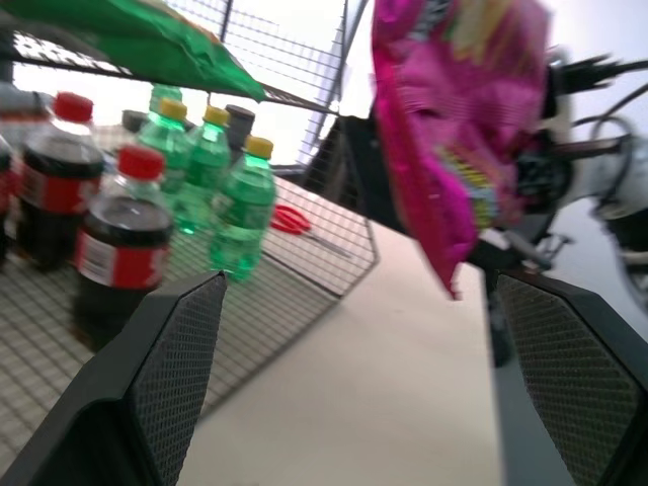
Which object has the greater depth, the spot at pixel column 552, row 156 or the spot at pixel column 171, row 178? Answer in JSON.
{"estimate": "spot at pixel column 171, row 178"}
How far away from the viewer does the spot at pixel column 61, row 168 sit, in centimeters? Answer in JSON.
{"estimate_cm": 30.2}
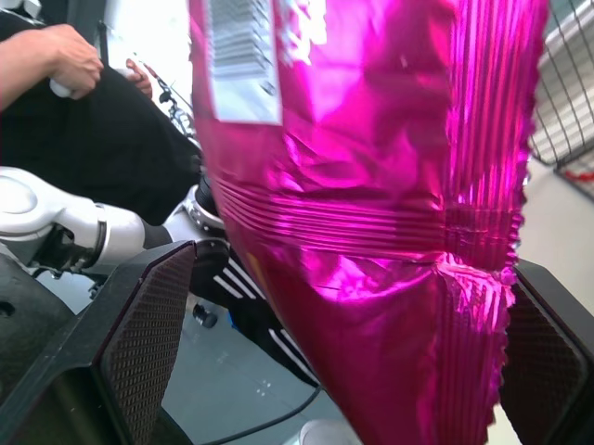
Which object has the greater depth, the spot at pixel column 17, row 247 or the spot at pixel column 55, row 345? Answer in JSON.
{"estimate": "spot at pixel column 17, row 247"}
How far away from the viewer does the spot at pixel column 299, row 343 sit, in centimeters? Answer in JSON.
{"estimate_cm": 9.1}
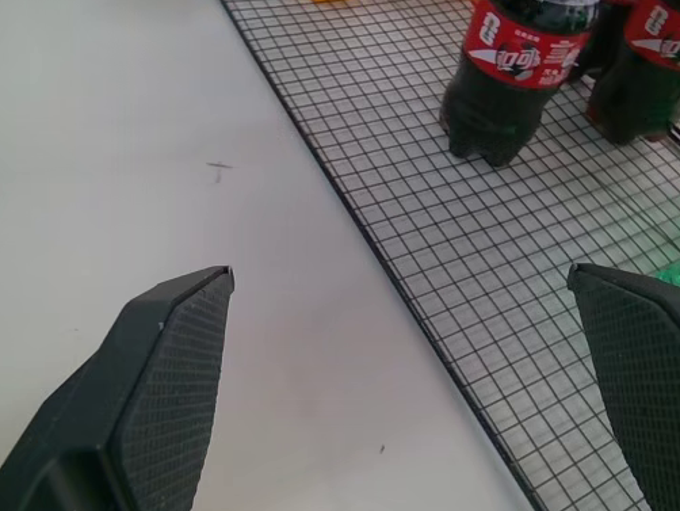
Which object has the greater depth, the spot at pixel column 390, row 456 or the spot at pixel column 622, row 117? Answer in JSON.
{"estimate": "spot at pixel column 622, row 117"}
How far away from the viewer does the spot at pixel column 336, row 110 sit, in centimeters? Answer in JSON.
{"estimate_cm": 35.0}
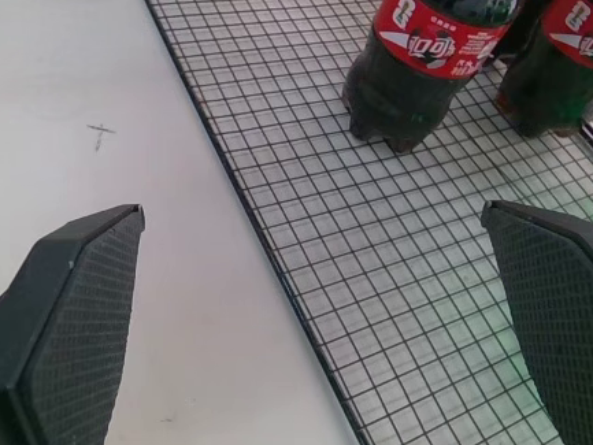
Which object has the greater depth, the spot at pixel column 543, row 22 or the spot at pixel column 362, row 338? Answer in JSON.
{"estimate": "spot at pixel column 543, row 22"}
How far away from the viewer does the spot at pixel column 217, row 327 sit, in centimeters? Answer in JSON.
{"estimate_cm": 23.8}
